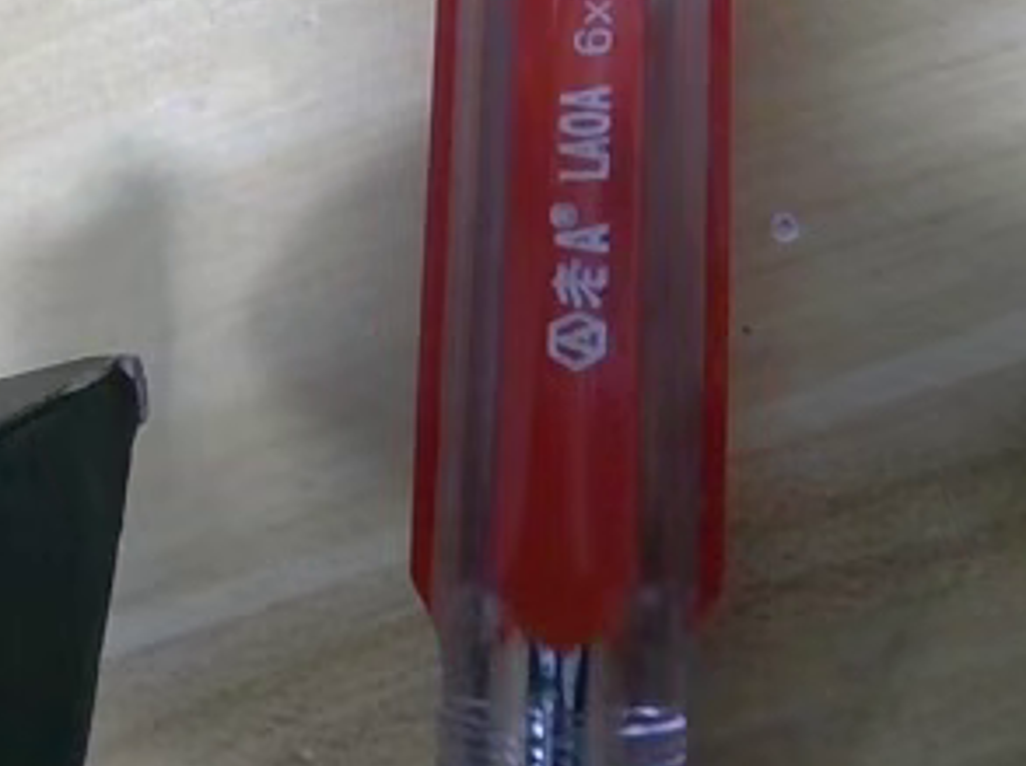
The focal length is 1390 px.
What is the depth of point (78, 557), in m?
0.09
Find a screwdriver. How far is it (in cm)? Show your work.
Pixel: (579, 120)
Opposite edges: (418, 380), (726, 384)
Apparent size = √((726 − 418)² + (384 − 380)²) = 308 px
Physical size ≈ 2.2 cm
Depth = focal length × physical size ÷ apparent size = 1390 × 2.2 ÷ 308 = 9.9 cm
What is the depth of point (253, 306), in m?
0.12
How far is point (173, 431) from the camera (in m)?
0.12
